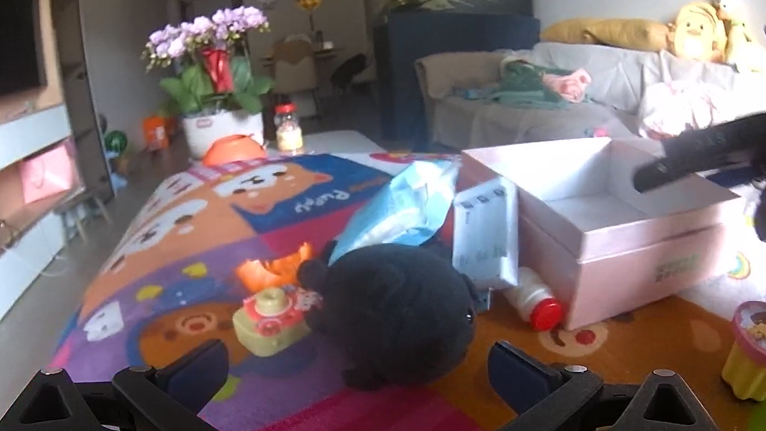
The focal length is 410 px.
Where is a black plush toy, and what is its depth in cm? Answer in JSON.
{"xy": [399, 316], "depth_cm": 18.7}
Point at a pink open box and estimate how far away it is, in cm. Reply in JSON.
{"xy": [628, 234], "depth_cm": 19.6}
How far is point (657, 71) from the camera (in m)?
1.129
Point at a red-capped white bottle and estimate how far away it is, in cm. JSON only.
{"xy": [538, 303], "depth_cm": 22.8}
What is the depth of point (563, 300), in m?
0.222
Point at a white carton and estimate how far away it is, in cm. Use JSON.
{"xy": [486, 234], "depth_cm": 25.1}
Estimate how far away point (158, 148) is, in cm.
373.3
